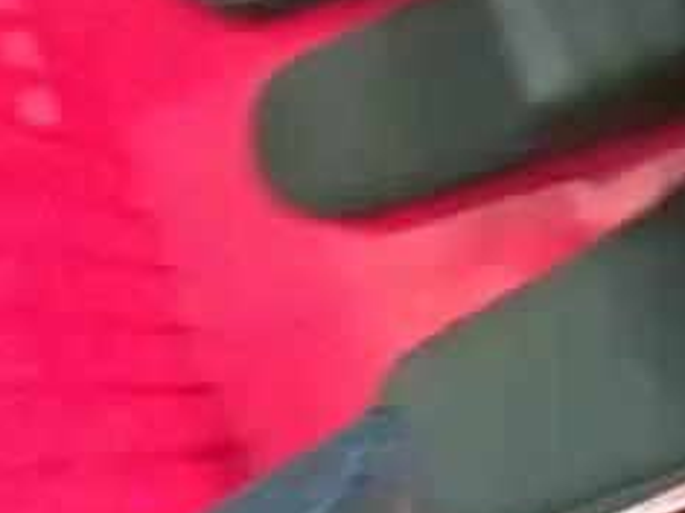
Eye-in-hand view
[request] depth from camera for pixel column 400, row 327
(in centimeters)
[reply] 44.2 centimeters
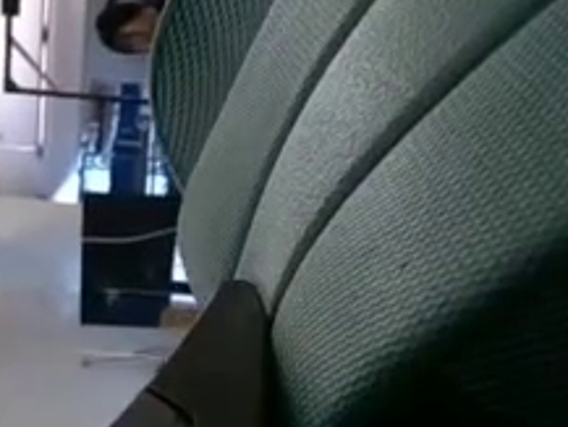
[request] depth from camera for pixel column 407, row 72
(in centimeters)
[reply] 8.7 centimeters
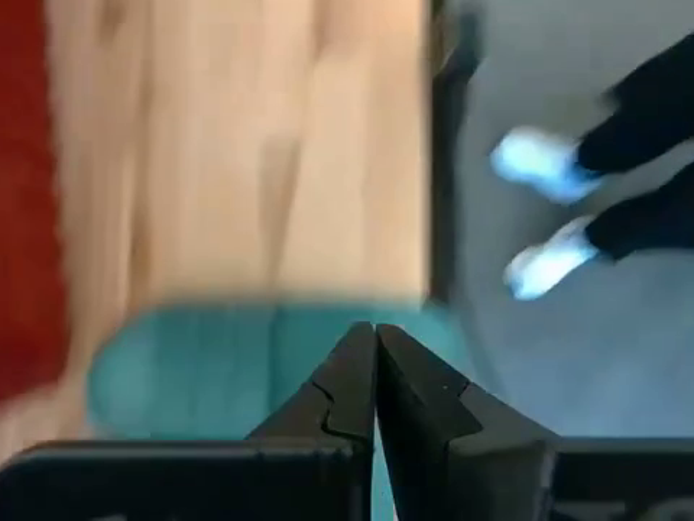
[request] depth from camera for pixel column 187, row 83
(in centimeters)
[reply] 37.0 centimeters
